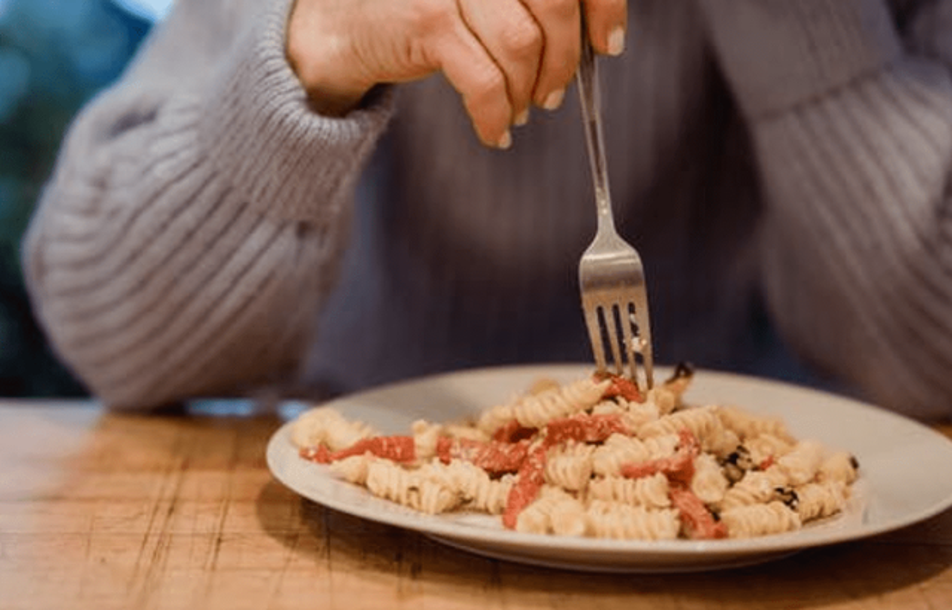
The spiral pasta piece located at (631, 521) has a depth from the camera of 768 mm.
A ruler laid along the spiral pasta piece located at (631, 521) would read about 32 mm.
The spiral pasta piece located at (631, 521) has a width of 11 mm.
